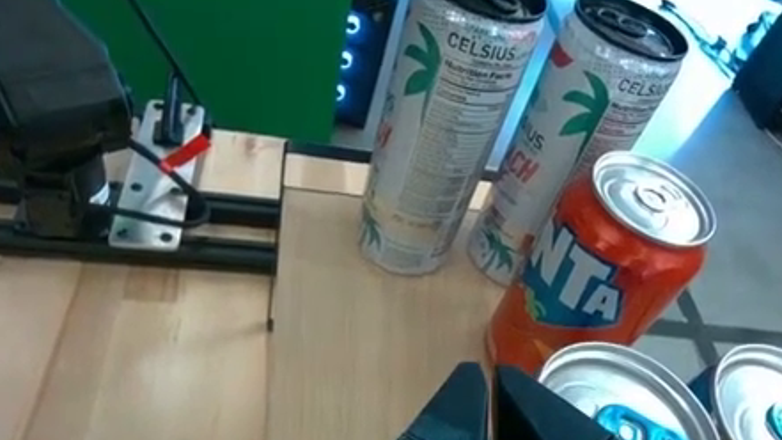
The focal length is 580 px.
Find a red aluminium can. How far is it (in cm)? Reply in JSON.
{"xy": [616, 252], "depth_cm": 21.8}
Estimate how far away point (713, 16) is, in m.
3.511
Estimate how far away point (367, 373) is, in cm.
28.5
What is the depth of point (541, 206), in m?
0.298
